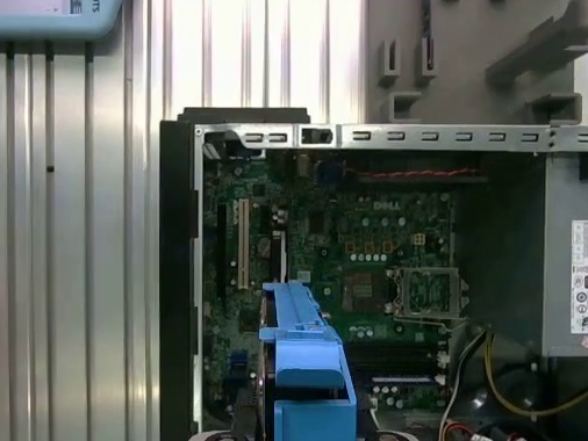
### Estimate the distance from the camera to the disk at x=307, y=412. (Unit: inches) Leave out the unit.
4.7

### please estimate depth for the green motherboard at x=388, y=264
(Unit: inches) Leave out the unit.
17.9

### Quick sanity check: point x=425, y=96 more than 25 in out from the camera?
Nope

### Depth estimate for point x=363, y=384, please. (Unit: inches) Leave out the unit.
17.3

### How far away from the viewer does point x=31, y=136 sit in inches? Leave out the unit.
17.9

